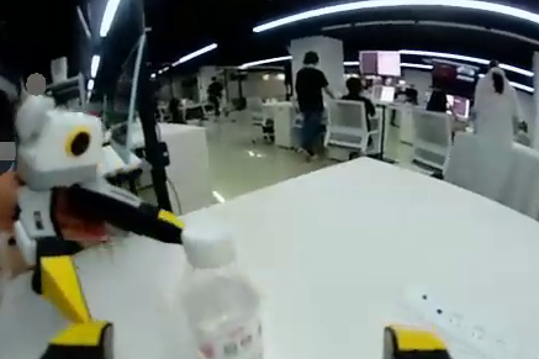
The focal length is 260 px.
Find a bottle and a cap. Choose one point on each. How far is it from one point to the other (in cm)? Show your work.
Bottle: at (218, 300), depth ≈ 16.0 cm
Cap: at (207, 244), depth ≈ 14.8 cm
Gap across the image ≈ 3.8 cm
Depth gap = 16.0 − 14.8 = 1.2 cm
Distance = √(gap across the image² + depth gap²) = √(3.8² + 1.2²) = 4.0 cm
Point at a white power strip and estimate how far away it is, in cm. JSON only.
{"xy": [452, 322], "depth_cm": 23.8}
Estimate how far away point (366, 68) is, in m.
2.702
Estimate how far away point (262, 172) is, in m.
3.170
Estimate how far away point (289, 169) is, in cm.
316.7
